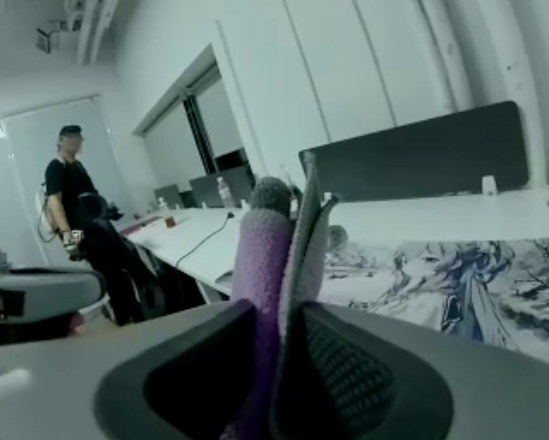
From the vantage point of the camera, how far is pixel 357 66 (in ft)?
2.758

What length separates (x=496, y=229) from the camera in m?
0.481

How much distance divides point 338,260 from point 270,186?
563 millimetres

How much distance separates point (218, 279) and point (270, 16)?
1140 mm

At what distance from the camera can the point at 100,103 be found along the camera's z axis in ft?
8.623

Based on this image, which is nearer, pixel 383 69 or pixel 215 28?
pixel 383 69

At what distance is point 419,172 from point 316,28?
70.5 cm

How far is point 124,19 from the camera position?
203.2 cm

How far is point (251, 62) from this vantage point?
1177mm

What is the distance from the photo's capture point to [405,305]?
0.422m

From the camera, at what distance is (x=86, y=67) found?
8.009ft

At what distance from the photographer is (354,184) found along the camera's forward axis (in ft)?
3.129

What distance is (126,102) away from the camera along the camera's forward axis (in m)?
2.700

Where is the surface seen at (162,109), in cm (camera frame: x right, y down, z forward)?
(-113.1, -106.9, 230.8)

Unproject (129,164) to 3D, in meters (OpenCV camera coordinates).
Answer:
(-1.791, -0.639, 2.913)

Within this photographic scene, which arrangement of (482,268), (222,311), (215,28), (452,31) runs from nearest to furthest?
1. (222,311)
2. (482,268)
3. (452,31)
4. (215,28)

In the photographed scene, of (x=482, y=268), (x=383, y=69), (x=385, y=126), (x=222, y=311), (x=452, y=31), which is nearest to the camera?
(x=222, y=311)

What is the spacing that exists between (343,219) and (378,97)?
0.471 m

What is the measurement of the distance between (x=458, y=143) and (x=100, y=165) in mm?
3363

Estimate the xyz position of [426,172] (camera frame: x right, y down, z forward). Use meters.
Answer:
(0.480, -0.137, 0.738)

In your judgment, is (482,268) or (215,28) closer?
(482,268)

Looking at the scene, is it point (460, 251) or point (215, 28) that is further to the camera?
point (215, 28)

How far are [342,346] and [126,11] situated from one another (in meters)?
3.241
